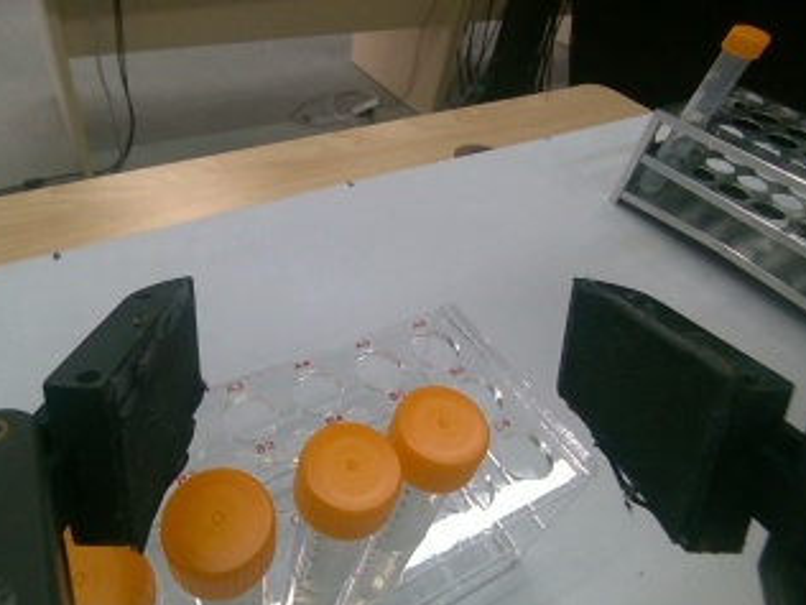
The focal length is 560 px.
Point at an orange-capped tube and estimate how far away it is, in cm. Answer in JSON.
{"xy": [348, 478], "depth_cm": 10.6}
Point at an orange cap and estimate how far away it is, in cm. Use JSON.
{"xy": [220, 509], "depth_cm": 10.0}
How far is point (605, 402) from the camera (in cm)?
9.3
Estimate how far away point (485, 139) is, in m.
0.510
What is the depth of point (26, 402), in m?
0.249
